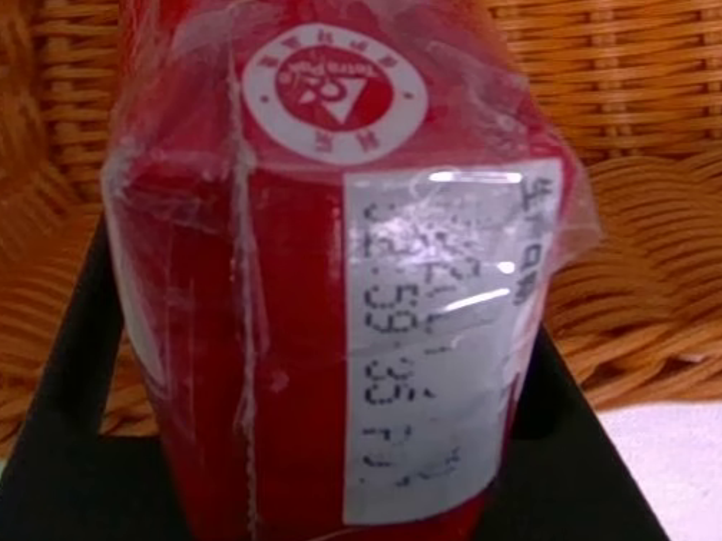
**Question:** What's the distance from my viewpoint to pixel (40, 296)?
(a) 407 mm
(b) 287 mm
(c) 143 mm
(d) 202 mm
**Answer:** d

**Question:** What's the length of the vector from pixel (7, 306) to pixel (596, 165)?
(a) 258 mm
(b) 150 mm
(c) 443 mm
(d) 87 mm
**Answer:** b

**Question:** what depth is pixel (718, 108) at
(a) 117 mm
(b) 248 mm
**Answer:** b

**Question:** How far back from the lens is pixel (7, 306)?
(a) 112 mm
(b) 198 mm
(c) 351 mm
**Answer:** b

**Question:** depth of pixel (668, 452)
(a) 129 mm
(b) 185 mm
(c) 265 mm
**Answer:** c

